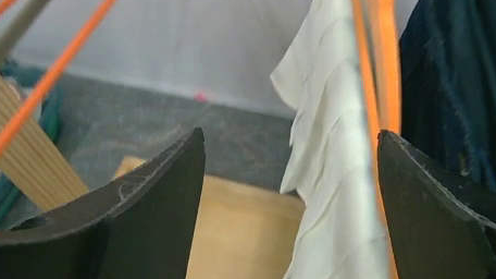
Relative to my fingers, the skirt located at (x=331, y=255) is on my right.
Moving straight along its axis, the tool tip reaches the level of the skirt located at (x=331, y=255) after 10 millimeters.
